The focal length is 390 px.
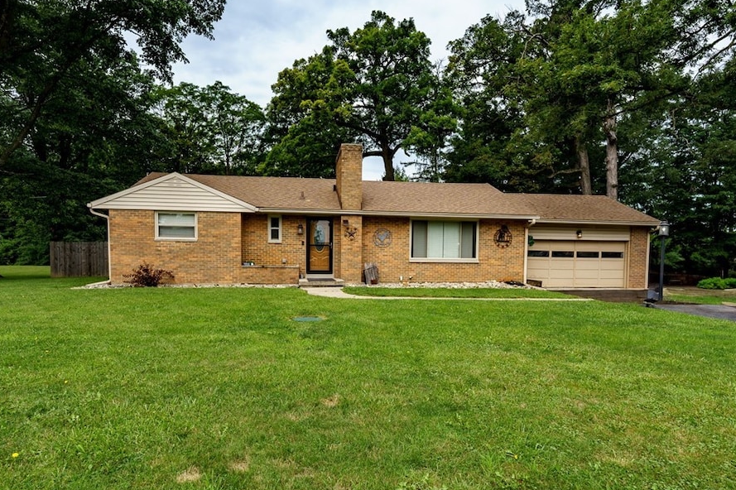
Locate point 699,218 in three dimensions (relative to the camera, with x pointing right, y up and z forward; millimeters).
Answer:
(17222, 1361, 20051)

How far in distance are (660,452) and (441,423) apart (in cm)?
152

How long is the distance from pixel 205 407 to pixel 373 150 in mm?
24948

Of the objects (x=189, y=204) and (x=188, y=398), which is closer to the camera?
(x=188, y=398)

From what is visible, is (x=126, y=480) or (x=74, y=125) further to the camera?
(x=74, y=125)

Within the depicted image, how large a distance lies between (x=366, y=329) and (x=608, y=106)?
48.0ft

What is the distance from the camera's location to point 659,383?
13.2ft

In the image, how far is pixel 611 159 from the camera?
68.7ft

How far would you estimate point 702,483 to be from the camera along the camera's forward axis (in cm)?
237

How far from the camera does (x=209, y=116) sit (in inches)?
1096

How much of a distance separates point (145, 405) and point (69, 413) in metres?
0.56

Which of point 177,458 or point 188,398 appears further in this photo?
point 188,398

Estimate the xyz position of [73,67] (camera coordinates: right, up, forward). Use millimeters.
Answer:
(-11846, 7145, 15773)

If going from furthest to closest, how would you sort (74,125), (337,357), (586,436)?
(74,125), (337,357), (586,436)

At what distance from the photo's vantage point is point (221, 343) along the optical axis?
17.3 ft

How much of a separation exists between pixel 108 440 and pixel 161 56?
18326mm

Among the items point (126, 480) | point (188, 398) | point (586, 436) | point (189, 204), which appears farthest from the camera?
point (189, 204)

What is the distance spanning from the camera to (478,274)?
45.7ft

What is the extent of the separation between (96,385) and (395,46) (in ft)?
84.9

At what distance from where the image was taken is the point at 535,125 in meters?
18.2

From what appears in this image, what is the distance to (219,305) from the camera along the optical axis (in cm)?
813

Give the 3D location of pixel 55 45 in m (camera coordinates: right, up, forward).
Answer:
(-11.74, 7.53, 14.77)

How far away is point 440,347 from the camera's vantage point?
17.3ft
